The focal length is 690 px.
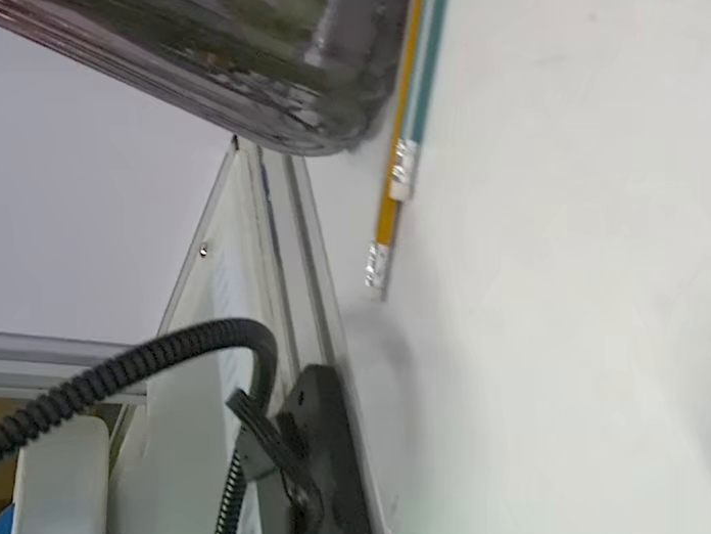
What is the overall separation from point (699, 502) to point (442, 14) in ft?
0.579

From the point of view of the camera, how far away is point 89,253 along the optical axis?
1.598 feet

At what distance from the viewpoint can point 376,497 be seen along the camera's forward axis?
0.766 ft

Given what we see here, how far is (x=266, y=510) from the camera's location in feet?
0.906

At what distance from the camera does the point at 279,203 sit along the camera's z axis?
1.211 feet

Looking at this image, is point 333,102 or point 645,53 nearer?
point 645,53

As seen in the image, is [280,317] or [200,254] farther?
[200,254]

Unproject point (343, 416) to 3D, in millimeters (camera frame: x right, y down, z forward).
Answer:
(-3, 52, 260)

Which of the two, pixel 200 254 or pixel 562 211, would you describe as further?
pixel 200 254

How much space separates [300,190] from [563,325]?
0.208 meters

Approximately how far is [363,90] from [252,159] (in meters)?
0.174

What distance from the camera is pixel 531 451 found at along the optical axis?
162 millimetres

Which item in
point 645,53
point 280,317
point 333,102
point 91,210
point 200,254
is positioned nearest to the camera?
point 645,53

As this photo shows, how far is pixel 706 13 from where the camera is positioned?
0.432 ft

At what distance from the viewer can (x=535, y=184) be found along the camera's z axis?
0.571 feet

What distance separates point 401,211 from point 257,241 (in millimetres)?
157

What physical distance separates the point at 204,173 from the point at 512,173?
1.026 ft

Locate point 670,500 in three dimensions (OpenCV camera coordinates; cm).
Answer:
(6.1, 4.2, 12.4)

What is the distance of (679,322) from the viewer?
5.02 inches

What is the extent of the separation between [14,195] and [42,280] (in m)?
0.068

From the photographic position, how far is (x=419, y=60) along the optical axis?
0.244 metres

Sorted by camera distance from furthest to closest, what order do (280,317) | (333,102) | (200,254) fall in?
(200,254) > (280,317) > (333,102)

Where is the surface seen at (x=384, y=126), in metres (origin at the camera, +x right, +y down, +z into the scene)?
(0.013, -0.051, 0.271)
